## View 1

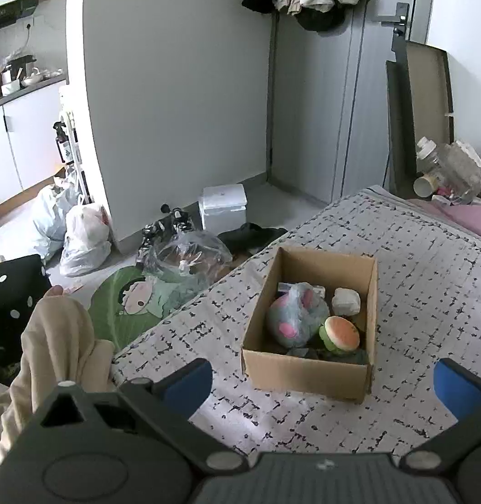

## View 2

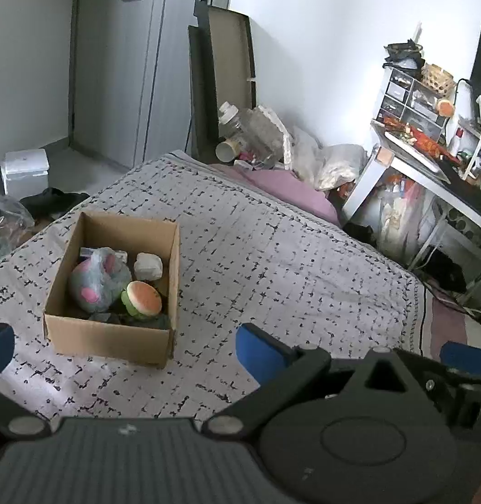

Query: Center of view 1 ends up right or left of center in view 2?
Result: left
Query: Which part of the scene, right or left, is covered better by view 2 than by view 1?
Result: right
